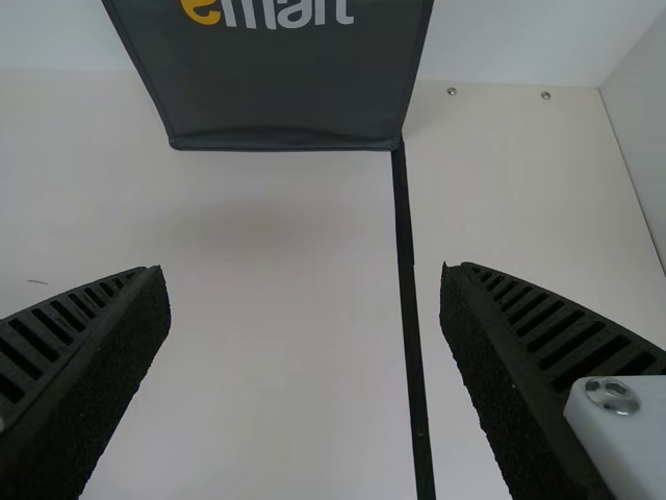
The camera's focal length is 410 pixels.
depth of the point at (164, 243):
0.469 m
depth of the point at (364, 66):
0.413 m
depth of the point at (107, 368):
0.083 m
